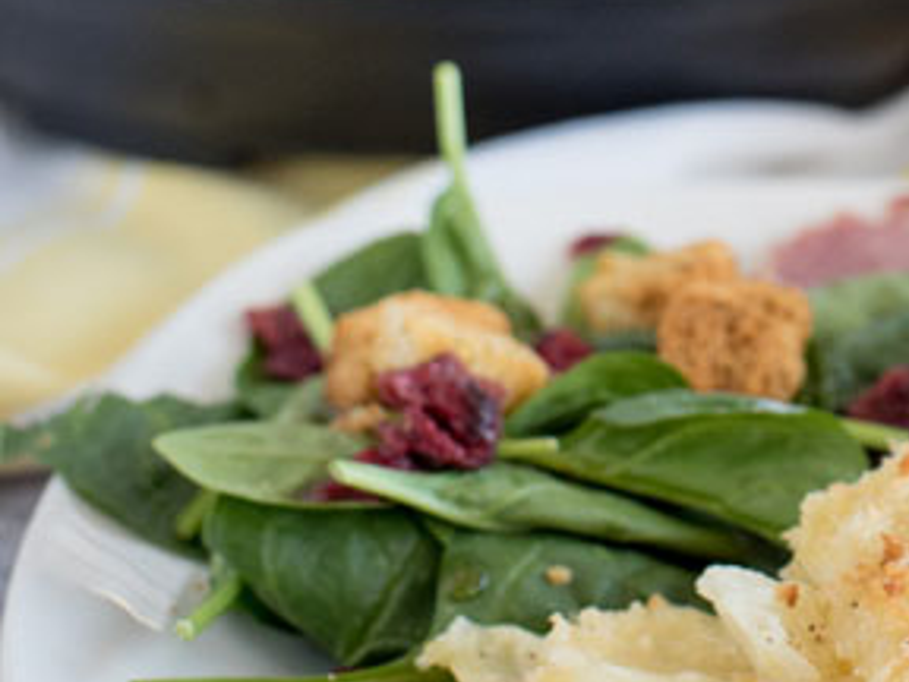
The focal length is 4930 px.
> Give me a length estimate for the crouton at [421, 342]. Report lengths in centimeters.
3.2 centimeters.
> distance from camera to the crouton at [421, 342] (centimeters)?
73.5 centimeters.
